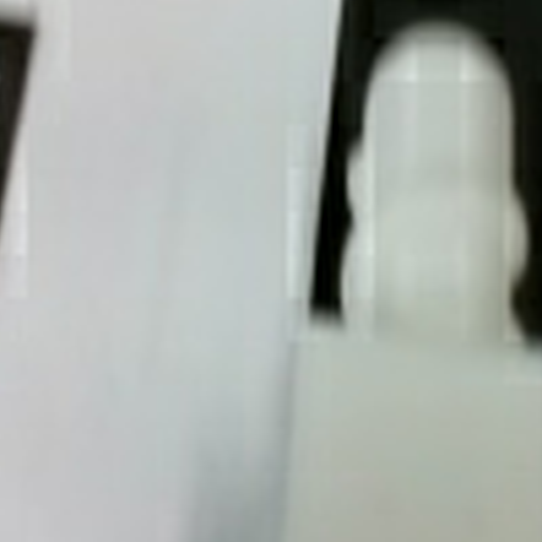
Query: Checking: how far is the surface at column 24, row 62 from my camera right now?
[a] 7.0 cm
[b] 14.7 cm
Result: [b] 14.7 cm
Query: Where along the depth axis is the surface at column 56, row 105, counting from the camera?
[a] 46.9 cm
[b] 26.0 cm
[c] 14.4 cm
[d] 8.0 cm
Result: [c] 14.4 cm
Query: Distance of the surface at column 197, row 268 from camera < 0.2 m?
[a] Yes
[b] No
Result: [a] Yes
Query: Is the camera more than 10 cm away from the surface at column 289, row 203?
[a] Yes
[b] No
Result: [a] Yes
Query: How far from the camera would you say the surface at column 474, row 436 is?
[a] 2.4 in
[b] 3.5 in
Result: [b] 3.5 in
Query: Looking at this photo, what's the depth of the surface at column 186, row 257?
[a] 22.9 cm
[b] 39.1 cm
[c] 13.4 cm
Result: [c] 13.4 cm
